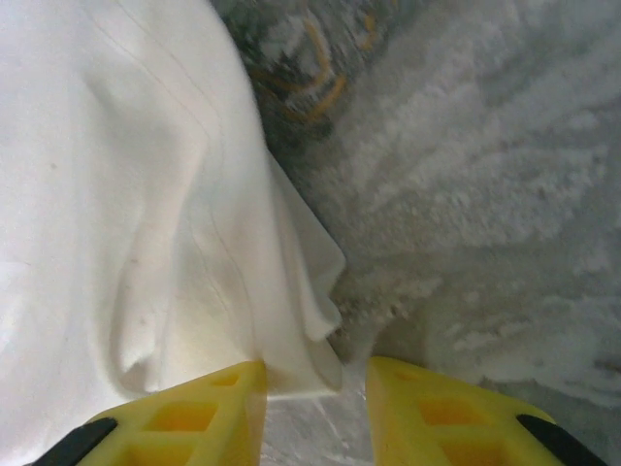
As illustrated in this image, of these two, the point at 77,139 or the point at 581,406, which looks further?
the point at 77,139

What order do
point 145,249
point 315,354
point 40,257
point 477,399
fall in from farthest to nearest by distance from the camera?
point 40,257 > point 145,249 > point 315,354 > point 477,399

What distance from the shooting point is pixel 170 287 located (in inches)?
4.36

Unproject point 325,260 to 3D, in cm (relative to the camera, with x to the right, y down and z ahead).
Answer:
(0.3, 0.6, 8.8)

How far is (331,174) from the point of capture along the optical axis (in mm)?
82

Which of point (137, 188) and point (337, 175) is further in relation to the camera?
point (137, 188)

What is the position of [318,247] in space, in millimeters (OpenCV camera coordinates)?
(2, 3, 88)

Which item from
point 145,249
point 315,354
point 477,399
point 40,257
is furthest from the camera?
point 40,257

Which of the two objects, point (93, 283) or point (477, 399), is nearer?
point (477, 399)

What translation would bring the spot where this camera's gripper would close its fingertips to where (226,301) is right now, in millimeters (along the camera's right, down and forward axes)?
(-23, -18, 6)

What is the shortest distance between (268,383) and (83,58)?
0.335 feet

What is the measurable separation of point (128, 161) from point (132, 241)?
0.025 metres

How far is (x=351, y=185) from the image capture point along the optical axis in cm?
8.1

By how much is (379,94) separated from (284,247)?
3.8 cm

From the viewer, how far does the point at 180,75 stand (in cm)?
8.9

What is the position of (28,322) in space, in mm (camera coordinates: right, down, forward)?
(-139, 44, 184)

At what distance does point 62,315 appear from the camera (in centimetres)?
16.1

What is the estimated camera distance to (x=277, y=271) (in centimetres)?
8.8

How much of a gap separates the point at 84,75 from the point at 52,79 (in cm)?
1.8

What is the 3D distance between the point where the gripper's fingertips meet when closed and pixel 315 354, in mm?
5

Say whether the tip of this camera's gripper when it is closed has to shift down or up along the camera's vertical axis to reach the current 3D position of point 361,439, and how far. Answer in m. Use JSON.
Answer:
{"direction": "down", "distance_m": 0.021}

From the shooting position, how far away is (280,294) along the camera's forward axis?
3.52 inches

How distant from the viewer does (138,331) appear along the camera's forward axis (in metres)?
0.128

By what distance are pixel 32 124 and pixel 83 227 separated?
0.040 m

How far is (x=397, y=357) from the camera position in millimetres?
89

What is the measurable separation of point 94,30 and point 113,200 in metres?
0.047

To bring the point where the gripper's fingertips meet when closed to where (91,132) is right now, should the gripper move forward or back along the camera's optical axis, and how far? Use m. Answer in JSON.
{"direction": "forward", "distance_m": 0.018}
